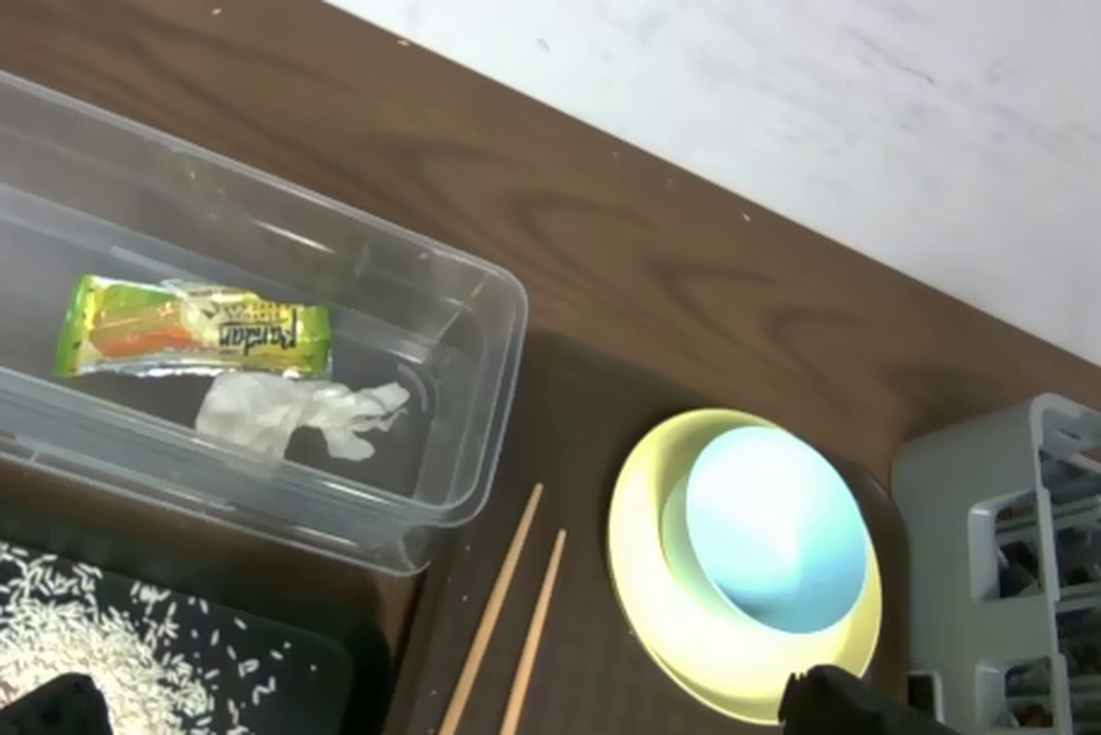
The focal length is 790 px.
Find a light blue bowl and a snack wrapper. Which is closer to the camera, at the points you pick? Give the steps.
Light blue bowl: at (776, 521), depth ~ 47.7 cm
Snack wrapper: at (181, 326), depth ~ 40.9 cm
Comparison: 40.9 < 47.7
Answer: snack wrapper
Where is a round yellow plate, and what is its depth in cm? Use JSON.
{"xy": [733, 661], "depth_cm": 44.9}
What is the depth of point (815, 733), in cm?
8.8
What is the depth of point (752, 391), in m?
0.532
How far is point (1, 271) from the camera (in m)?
0.406
